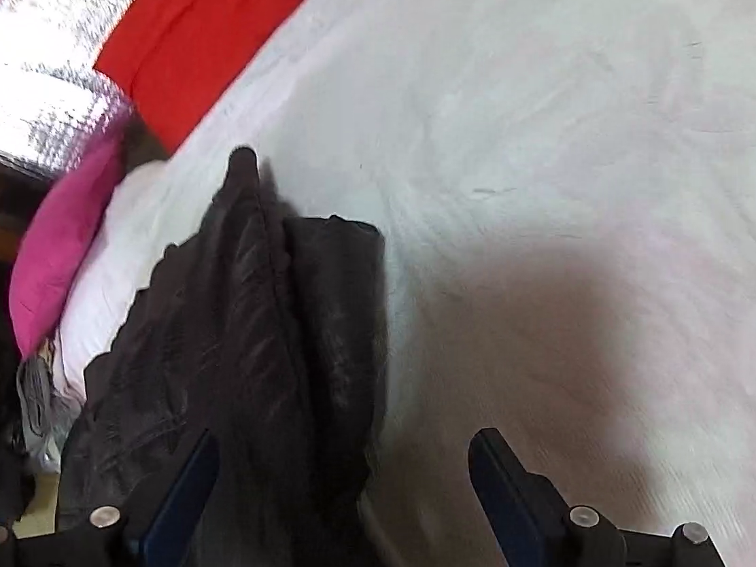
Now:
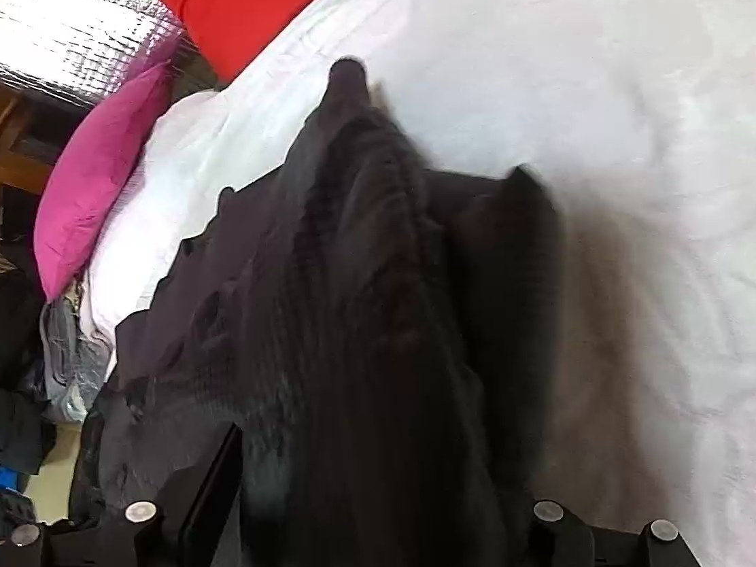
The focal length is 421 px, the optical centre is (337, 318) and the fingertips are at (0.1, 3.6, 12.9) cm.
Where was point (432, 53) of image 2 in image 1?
[305, 122]
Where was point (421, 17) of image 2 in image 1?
[300, 89]
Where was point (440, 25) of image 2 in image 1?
[314, 89]
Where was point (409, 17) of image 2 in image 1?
[293, 89]
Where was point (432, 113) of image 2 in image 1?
[300, 176]
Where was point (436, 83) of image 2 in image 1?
[304, 150]
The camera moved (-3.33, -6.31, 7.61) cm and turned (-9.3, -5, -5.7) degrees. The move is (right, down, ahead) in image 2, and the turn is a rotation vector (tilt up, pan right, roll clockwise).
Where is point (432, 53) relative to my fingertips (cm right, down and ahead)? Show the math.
Match in image 1: (305, 122)
Lens distortion: too large to triangulate
Depth ~ 19.6 cm
Right of the camera ~ 5.3 cm
Down from the camera ~ -14.8 cm
Offset = (right, down, depth) - fingertips = (5.3, -14.8, 19.6) - (0.1, 3.6, 12.9) = (5.2, -18.4, 6.7) cm
Is that point where the fingertips would close? no
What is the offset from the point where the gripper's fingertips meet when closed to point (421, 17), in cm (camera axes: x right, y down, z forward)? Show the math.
Match in image 1: (300, 89)
Lens distortion: too large to triangulate
Depth ~ 21.1 cm
Right of the camera ~ 5.2 cm
Down from the camera ~ -19.0 cm
Offset = (right, down, depth) - fingertips = (5.2, -19.0, 21.1) - (0.1, 3.6, 12.9) = (5.1, -22.6, 8.2) cm
Is that point where the fingertips would close? no
